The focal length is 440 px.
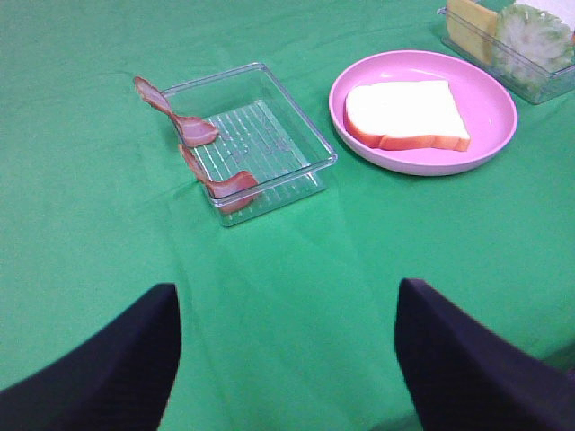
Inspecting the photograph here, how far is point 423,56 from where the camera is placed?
57.9cm

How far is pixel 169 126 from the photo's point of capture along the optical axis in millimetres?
548

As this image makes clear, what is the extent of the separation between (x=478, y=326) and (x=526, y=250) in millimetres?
376

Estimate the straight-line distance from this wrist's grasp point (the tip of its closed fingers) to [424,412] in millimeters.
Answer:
41

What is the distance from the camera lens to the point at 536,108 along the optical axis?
55.3cm

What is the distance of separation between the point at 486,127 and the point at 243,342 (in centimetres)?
36.8

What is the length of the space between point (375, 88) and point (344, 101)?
0.040 meters

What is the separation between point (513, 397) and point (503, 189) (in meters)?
0.446

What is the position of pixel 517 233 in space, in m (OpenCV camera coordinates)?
(0.223, 0.037, 0.432)

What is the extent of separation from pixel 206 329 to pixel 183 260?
0.075m

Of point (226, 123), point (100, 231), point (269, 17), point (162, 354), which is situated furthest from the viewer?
point (269, 17)

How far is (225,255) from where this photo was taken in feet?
1.387

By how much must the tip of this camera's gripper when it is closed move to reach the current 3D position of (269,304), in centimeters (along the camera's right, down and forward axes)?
(-1.4, 6.4, 26.8)

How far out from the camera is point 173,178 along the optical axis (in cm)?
49.0

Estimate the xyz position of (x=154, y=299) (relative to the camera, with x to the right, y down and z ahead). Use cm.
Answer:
(-3.1, 2.4, 10.4)

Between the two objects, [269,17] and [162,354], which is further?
[269,17]

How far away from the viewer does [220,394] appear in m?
0.341

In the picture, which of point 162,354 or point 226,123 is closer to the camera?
point 162,354

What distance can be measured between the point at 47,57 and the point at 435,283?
2.009ft

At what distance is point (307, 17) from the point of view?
2.340 feet

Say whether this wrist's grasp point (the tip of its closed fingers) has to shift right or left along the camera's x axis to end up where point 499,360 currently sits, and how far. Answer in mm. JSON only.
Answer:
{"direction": "right", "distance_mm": 38}

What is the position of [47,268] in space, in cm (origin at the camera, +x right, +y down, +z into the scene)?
(-22.3, 6.8, 41.8)

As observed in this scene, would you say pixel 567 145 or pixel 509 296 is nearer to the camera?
pixel 509 296

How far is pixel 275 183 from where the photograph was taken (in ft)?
1.374

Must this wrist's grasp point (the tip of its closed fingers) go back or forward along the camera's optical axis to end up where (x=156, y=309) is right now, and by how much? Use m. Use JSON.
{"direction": "back", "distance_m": 0.020}

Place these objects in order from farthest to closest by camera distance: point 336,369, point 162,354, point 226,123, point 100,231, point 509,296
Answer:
1. point 226,123
2. point 100,231
3. point 509,296
4. point 336,369
5. point 162,354

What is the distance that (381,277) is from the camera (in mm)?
403
